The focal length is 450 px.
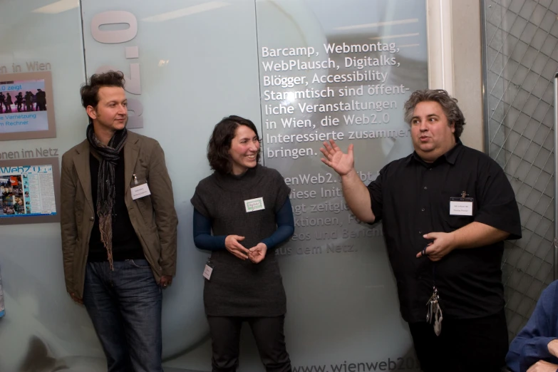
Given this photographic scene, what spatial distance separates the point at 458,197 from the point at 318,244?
1.04 metres

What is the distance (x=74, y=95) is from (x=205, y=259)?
1.37 meters

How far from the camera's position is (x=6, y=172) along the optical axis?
9.71 feet

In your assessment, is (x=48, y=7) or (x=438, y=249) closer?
(x=438, y=249)

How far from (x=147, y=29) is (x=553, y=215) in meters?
2.89

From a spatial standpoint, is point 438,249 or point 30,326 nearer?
point 438,249

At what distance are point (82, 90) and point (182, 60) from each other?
0.65 meters

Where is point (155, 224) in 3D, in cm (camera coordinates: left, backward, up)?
(72, -258, -22)

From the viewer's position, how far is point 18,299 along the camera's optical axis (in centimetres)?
301

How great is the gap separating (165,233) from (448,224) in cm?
153

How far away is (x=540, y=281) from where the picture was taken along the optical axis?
2900 millimetres

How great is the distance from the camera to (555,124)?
97.4 inches

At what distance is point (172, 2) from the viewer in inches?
114

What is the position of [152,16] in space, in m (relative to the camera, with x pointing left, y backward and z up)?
(0.82, -2.88, 1.09)

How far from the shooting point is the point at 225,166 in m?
2.50

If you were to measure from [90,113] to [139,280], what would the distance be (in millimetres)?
997

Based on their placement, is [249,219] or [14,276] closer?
[249,219]

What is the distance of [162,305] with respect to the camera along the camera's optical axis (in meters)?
2.99

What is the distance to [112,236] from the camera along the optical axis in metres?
2.49

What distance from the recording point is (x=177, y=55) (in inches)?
114

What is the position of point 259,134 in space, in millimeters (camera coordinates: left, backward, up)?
(125, -2912, 336)
